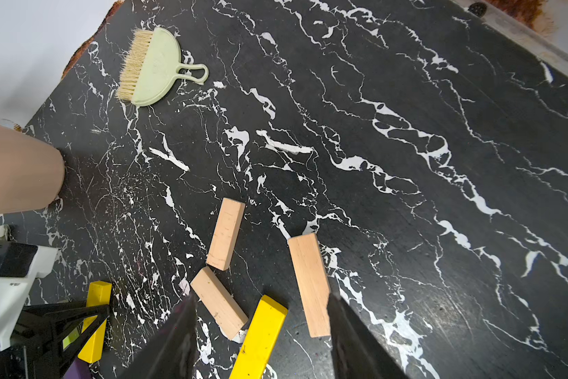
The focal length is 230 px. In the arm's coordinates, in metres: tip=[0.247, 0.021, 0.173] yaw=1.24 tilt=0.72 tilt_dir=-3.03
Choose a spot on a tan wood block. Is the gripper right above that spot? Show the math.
Tan wood block: at (304, 246)
Where the gripper would land: (317, 255)
Gap right in the image ≈ -0.012 m
Gap up in the image ≈ 0.008 m
Image right, in the arm's axes = (cos(yaw), sin(yaw)) = (cos(1.24), sin(1.24)) = (0.325, 0.946)
Image up, in the arm's axes = (-sin(yaw), cos(yaw)) = (-0.946, 0.325)
Move = gap right × image right + gap up × image up = -0.012 × (0.325, 0.946) + 0.008 × (-0.946, 0.325) = (-0.011, -0.009) m
New position = tip + move = (0.247, 0.021) + (-0.011, -0.009) = (0.236, 0.012) m
Length of the move = √((-0.011)² + (-0.009)²) = 0.014 m
Lined up (within 0.02 m)? 0.014 < 0.02, so yes
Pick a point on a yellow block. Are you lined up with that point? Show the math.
Yellow block: at (270, 315)
Where the gripper would land: (317, 255)
Gap right in the image ≈ -0.049 m
Gap up in the image ≈ -0.057 m
Image right, in the arm's axes = (cos(yaw), sin(yaw)) = (cos(1.24), sin(1.24)) = (0.325, 0.946)
Image up, in the arm's axes = (-sin(yaw), cos(yaw)) = (-0.946, 0.325)
Move = gap right × image right + gap up × image up = -0.049 × (0.325, 0.946) + (-0.057) × (-0.946, 0.325) = (0.038, -0.065) m
New position = tip + move = (0.247, 0.021) + (0.038, -0.065) = (0.285, -0.044) m
Length of the move = √(0.038² + (-0.065)²) = 0.075 m
Lined up (within 0.02 m)? 0.075 ≥ 0.02, so no
